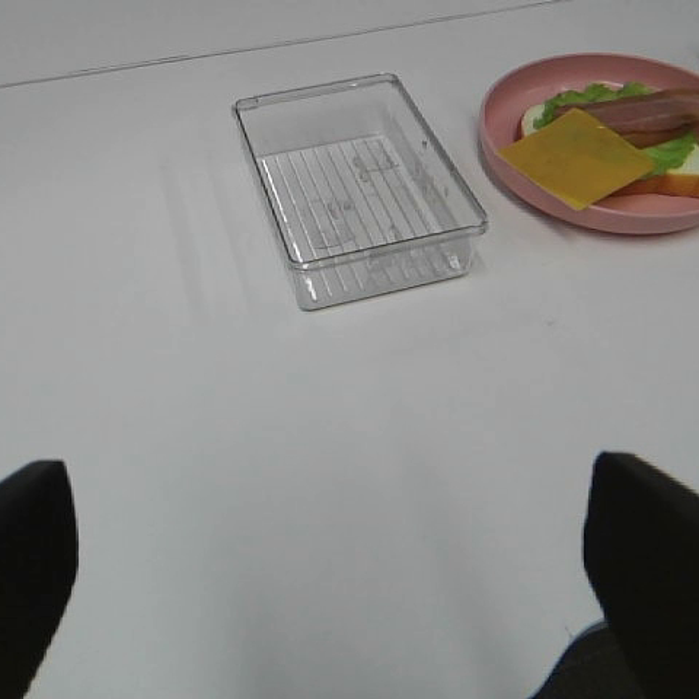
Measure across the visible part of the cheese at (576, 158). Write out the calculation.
True size ≈ 6.4 cm
Endpoints: (551, 193), (601, 124)
Size in pixels = √((601 − 551)² + (193 − 124)²) = 85 px
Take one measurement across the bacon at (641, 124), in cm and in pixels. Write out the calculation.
True size ≈ 3.9 cm
Endpoints: (637, 97), (645, 146)
Size in pixels = √((645 − 637)² + (146 − 97)²) = 50 px
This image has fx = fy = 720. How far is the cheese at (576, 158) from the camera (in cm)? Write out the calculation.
Depth = focal length × true size / size in pixels = 720 × 6.4 / 85 = 54.2 cm
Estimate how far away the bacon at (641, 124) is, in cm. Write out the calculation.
Depth = focal length × true size / size in pixels = 720 × 3.9 / 50 = 56.2 cm
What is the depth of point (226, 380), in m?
0.439
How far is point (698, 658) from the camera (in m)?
0.091
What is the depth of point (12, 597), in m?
0.098
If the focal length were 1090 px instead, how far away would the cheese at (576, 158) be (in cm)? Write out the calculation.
Depth = focal length × true size / size in pixels = 1090 × 6.4 / 85 = 82.1 cm
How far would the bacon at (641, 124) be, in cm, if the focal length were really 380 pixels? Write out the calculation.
Depth = focal length × true size / size in pixels = 380 × 3.9 / 50 = 29.6 cm
